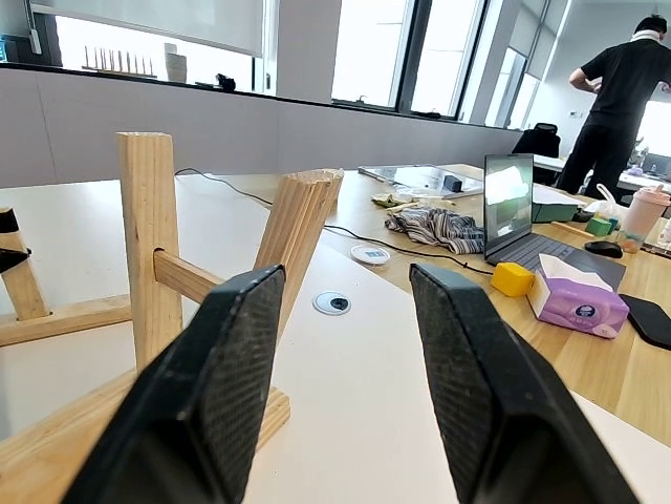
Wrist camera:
Ranking the spot at (127,181) and the spot at (336,242) by depth, the farther comes out as the spot at (336,242).
In this photo, of the spot at (383,201) and the spot at (264,442), the one closer to the camera is the spot at (264,442).
The distance between the lens and the spot at (146,332) is 11 in.
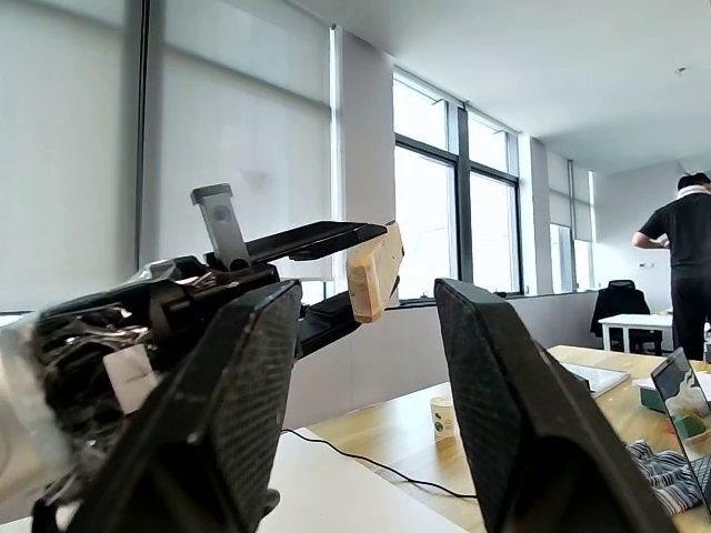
Ranking the spot at (442,444) and the spot at (244,470) by depth, the farther comes out as the spot at (442,444).
In this photo, of the spot at (243,283) and the spot at (507,327), the one closer to the camera is the spot at (507,327).
The distance between the lens and the spot at (270,249) is 6 in.
